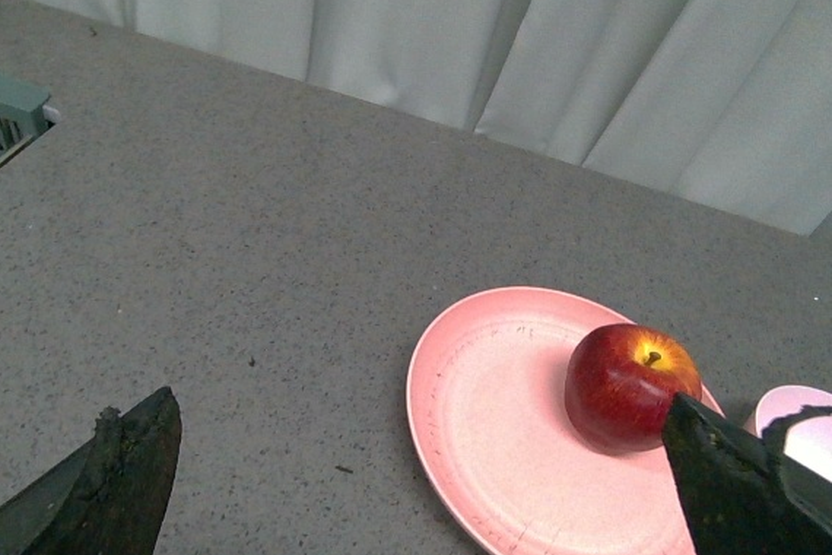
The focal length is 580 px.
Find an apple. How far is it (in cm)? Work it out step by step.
Position in the image: (625, 373)
Endpoints: (584, 437), (668, 334)
Span in pixels = √((668 − 584)² + (437 − 334)²) = 133 px
True span ≈ 8.4 cm
Distance from the camera = focal length × true span / span in pixels = 580 × 8.4 / 133 = 36.6 cm
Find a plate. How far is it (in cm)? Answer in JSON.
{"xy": [587, 522], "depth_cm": 35.1}
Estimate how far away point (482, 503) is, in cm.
34.5
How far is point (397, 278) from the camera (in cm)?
46.8
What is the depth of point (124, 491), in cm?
8.0
